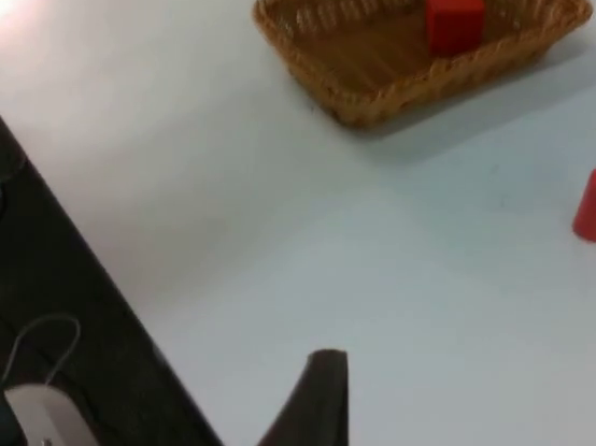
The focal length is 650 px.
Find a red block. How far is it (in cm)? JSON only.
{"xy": [455, 5], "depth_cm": 61.6}
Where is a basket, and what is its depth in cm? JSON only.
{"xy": [345, 31], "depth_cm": 68.2}
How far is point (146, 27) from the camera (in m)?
0.720
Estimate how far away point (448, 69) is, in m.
0.566
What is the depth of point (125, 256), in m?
0.505
